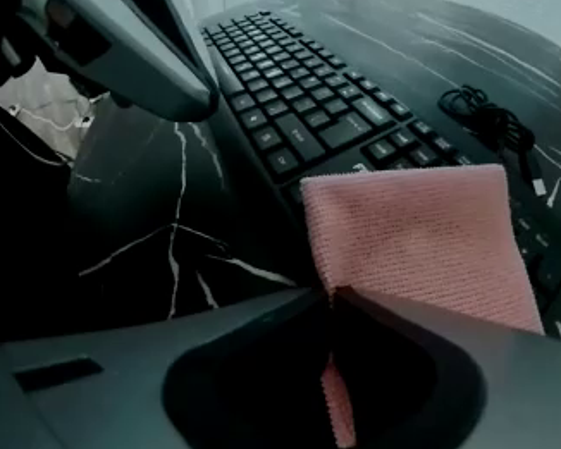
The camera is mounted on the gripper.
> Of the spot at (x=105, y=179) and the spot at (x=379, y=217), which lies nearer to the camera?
The spot at (x=379, y=217).
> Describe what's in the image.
A gripper in the foreground is at a pink textured cloth lying over part of a black keyboard, with a coiled black cable nearby on a dark surface with white veining.
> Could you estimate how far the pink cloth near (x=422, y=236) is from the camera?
12.0 cm.
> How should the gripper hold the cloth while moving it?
Pinch a fold of it firmly and lift it clear before moving sideways, so it doesn't drag or snag on anything.
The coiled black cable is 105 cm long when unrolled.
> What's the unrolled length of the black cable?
It's 105 cm unrolled.
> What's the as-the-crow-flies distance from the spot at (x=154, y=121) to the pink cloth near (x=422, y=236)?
23.3 cm.
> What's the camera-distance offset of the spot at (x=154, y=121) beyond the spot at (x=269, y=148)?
5.6 cm.
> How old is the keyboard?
The photo doesn't show the keyboard's age, so I can't tell.
